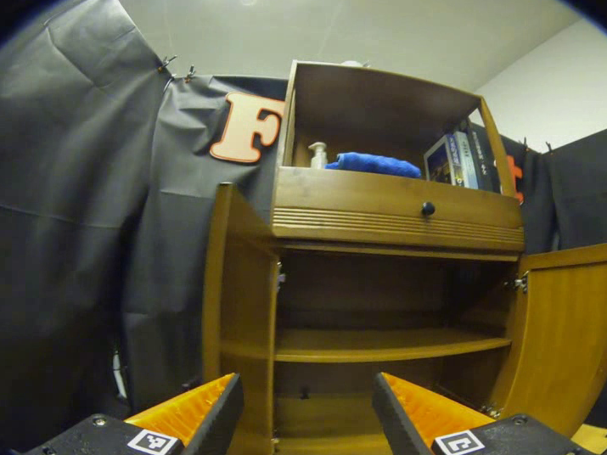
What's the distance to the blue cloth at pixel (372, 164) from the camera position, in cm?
about 50.1 cm
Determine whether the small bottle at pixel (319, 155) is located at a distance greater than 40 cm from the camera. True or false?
true
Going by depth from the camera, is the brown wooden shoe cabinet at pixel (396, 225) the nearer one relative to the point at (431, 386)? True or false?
true
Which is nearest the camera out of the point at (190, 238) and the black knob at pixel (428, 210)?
the black knob at pixel (428, 210)
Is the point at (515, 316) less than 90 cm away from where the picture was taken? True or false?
true
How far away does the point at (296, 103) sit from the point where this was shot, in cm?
about 75.5 cm
